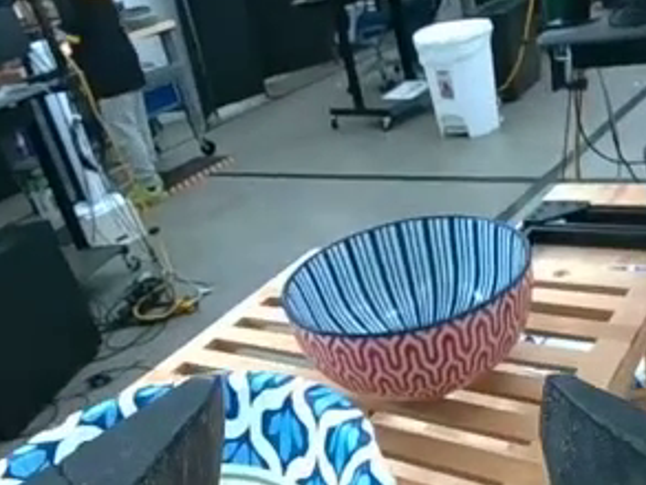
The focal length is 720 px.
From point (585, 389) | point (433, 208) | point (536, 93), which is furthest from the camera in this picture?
point (536, 93)

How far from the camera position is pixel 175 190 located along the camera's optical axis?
14.528ft

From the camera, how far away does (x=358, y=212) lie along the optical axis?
10.996 feet

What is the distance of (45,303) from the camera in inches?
97.37

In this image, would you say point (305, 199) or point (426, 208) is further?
point (305, 199)

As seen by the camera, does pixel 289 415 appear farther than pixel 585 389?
Yes

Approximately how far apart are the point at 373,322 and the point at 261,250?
2.83 meters

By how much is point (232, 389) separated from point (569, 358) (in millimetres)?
161

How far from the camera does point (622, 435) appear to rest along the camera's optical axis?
82mm

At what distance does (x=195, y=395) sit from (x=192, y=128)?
5209 millimetres

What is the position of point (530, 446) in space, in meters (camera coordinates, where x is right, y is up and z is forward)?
(0.086, -0.084, 0.292)

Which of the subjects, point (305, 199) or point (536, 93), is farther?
point (536, 93)

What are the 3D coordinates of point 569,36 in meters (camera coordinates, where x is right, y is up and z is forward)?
(0.403, 0.335, 1.184)

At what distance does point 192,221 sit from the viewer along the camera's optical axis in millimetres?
3844

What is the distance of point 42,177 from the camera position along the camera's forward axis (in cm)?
341.7

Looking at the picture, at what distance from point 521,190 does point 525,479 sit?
116.00 inches

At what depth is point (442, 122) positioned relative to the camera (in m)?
4.12

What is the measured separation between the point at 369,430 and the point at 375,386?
5.1 cm

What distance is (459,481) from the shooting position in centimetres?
28.5

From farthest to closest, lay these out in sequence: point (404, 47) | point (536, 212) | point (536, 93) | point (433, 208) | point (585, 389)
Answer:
point (404, 47) > point (536, 93) > point (433, 208) > point (536, 212) > point (585, 389)

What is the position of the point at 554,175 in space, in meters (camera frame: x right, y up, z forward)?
(1.016, 0.292, 3.160)

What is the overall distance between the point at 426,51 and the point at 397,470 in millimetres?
3823

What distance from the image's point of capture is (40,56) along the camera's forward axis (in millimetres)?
3270
